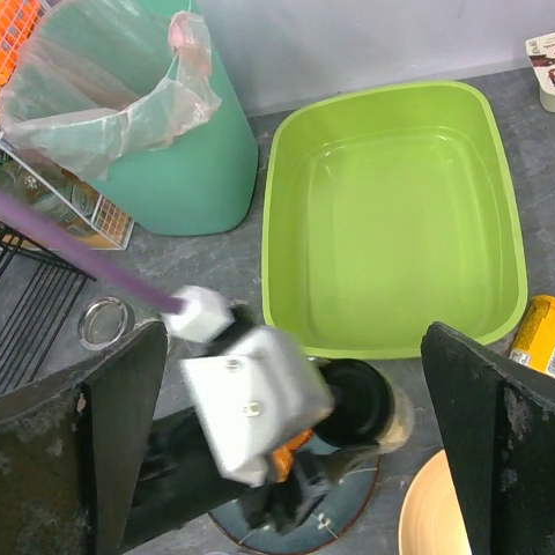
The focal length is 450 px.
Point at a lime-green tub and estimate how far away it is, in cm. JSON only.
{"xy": [391, 234], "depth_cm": 58.8}
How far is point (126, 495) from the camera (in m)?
0.116
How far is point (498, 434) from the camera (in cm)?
9.4
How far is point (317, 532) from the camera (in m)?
0.454
